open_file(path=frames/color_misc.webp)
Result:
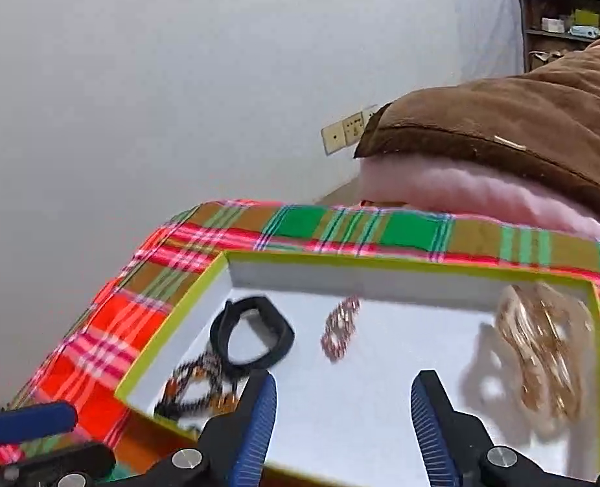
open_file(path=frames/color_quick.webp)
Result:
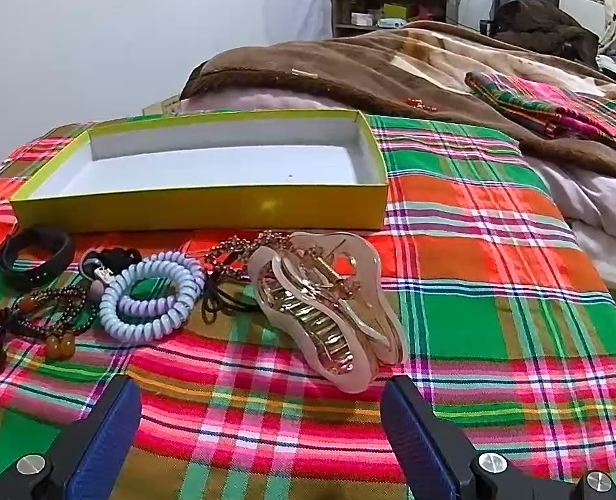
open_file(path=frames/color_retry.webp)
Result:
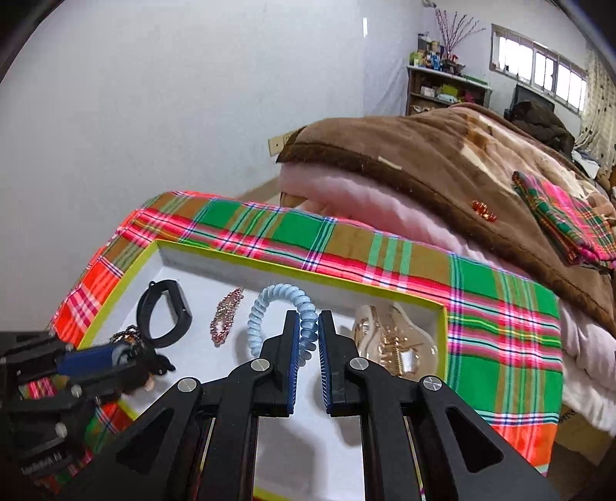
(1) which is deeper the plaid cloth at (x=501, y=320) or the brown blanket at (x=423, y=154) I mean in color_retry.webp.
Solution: The brown blanket.
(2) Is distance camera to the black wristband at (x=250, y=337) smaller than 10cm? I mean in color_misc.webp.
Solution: No.
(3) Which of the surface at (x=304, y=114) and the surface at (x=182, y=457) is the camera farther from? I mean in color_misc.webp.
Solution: The surface at (x=304, y=114).
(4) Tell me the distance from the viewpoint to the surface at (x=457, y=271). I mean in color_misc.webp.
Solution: 24.3cm.
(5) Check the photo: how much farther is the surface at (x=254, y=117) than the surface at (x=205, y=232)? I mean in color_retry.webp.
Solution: 62.5cm.
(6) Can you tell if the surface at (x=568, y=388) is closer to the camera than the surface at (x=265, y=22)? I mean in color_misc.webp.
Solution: Yes.
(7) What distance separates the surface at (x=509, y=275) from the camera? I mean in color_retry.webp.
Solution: 18.9cm.
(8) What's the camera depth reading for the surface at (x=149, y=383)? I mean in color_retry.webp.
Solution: 10.8cm.
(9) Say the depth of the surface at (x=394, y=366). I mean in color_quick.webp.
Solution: 17.9cm.
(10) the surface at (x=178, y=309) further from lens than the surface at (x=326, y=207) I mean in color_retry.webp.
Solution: No.
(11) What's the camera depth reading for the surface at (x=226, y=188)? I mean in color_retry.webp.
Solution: 99.7cm.
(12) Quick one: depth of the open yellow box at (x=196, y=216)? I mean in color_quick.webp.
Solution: 26.2cm.
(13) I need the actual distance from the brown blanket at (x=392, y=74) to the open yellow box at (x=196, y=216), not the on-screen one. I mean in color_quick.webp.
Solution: 55.7cm.
